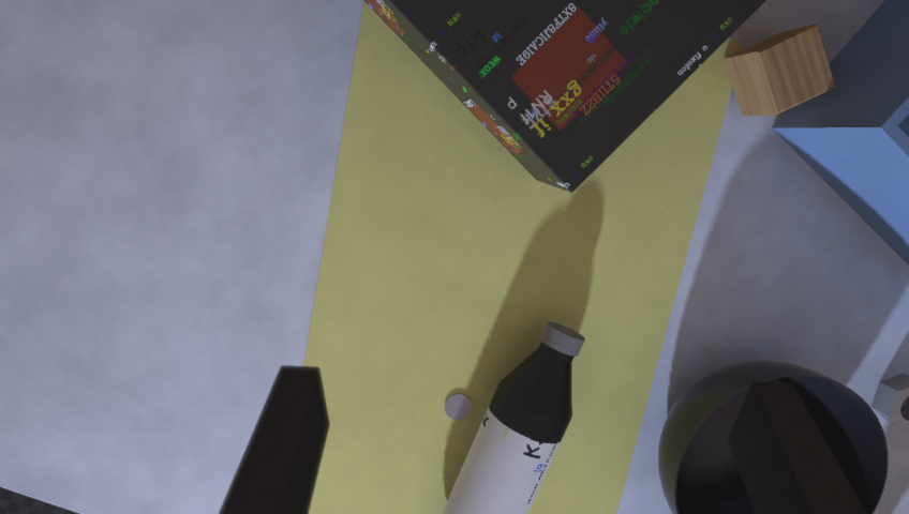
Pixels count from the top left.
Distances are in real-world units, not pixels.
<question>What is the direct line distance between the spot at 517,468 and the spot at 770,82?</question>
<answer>about 31.5 centimetres</answer>
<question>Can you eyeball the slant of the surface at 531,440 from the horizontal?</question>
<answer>about 3 degrees</answer>
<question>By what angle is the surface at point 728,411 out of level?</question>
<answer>about 0 degrees</answer>
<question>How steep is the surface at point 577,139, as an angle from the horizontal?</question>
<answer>about 0 degrees</answer>
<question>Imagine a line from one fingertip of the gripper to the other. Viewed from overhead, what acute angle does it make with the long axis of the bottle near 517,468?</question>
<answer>about 69 degrees</answer>
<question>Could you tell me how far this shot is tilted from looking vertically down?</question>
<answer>about 12 degrees</answer>
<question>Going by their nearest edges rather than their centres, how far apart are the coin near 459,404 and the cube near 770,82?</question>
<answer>about 29.7 centimetres</answer>
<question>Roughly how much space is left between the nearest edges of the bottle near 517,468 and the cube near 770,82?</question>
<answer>about 20.1 centimetres</answer>
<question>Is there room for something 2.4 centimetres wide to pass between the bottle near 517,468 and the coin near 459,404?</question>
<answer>nope</answer>
